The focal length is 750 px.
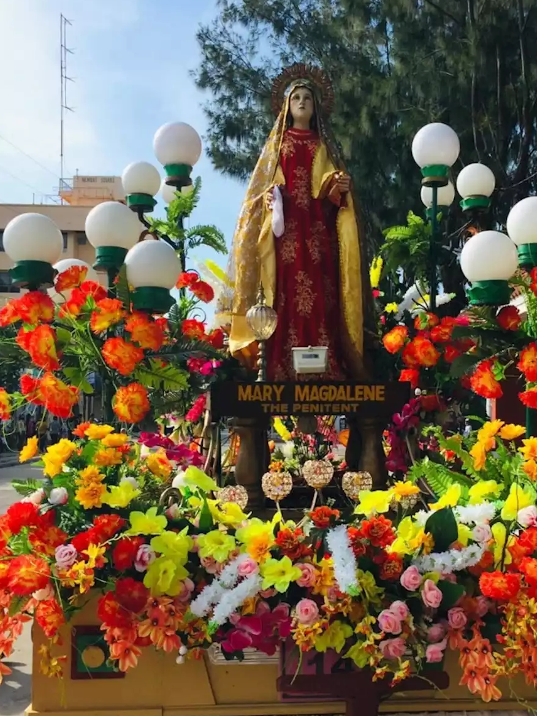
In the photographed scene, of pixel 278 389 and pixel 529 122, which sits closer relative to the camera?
pixel 278 389

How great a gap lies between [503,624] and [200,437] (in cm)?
288

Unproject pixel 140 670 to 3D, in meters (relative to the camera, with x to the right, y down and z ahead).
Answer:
(-0.46, 1.12, 2.69)

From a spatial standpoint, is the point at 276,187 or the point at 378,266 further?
the point at 378,266

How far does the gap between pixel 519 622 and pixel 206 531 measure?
106cm

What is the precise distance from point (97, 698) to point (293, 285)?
7.26ft

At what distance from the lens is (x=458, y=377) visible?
3.29 m

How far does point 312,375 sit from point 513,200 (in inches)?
429

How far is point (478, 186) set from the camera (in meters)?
4.76

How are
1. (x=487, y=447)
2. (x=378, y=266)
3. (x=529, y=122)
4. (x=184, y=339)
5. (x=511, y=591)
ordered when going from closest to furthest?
1. (x=511, y=591)
2. (x=487, y=447)
3. (x=184, y=339)
4. (x=378, y=266)
5. (x=529, y=122)

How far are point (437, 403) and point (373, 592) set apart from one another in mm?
2091

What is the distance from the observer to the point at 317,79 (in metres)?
4.37

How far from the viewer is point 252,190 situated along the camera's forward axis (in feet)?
13.6

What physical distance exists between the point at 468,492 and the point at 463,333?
104cm

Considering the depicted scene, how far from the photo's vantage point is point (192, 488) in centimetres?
286

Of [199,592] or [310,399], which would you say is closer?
[199,592]

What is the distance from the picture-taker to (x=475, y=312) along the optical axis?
323cm

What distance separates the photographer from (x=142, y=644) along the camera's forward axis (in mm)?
2408

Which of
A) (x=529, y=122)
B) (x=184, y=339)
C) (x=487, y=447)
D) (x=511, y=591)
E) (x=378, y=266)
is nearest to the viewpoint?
(x=511, y=591)

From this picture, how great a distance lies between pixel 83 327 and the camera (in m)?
3.53

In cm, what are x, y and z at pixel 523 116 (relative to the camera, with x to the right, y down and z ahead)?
(435, -410, 1268)

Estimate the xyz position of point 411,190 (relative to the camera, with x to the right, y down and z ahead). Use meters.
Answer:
(2.60, -3.03, 13.59)

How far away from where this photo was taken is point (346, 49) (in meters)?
14.9
